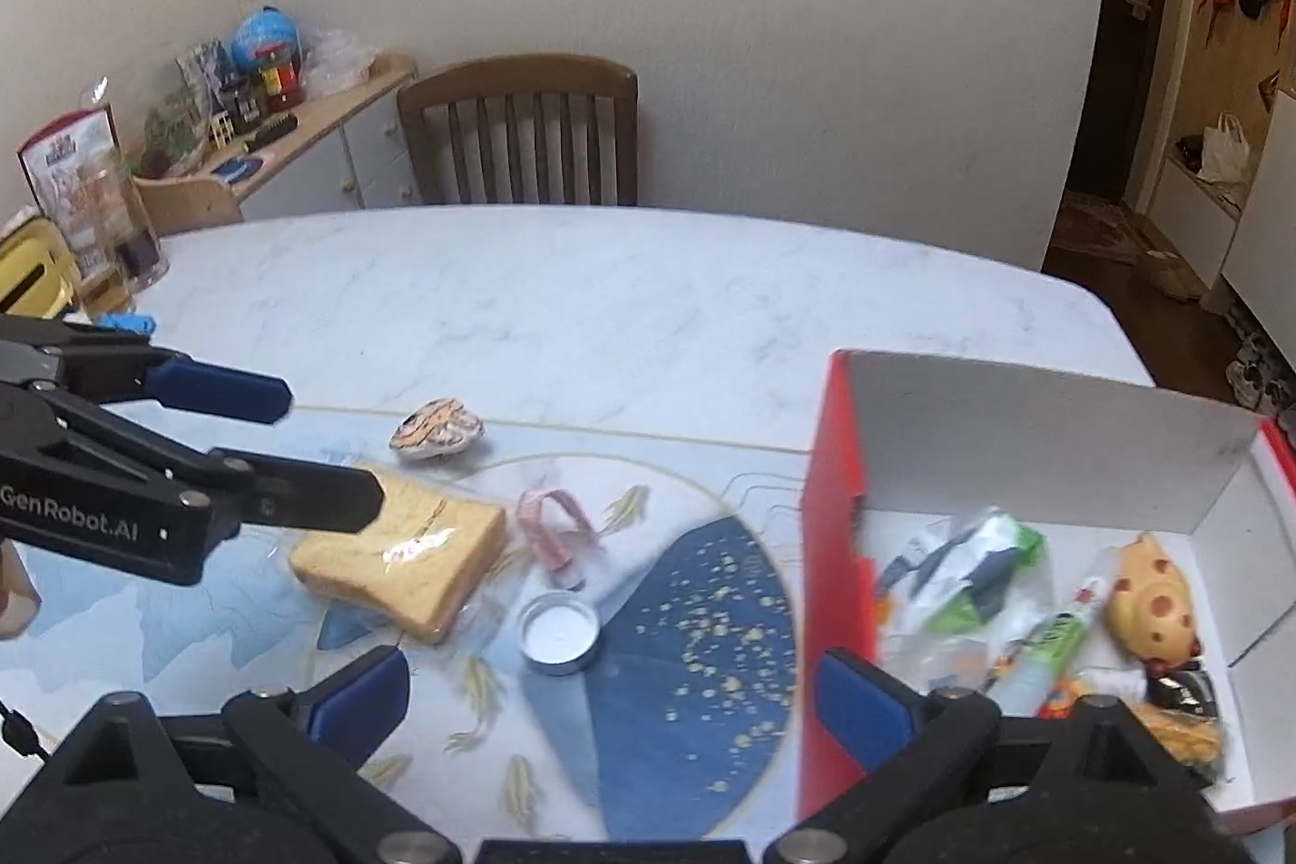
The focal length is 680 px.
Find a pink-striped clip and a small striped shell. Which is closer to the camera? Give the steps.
Pink-striped clip: at (548, 540), depth ≈ 32.6 cm
Small striped shell: at (436, 427), depth ≈ 39.0 cm
Comparison: 32.6 < 39.0
Closer: pink-striped clip
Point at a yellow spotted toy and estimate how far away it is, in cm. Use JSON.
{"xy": [1149, 608], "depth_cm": 25.2}
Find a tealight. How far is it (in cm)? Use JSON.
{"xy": [559, 631], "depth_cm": 32.5}
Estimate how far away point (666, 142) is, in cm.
116.0
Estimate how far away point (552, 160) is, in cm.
117.7
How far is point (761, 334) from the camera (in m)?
0.47
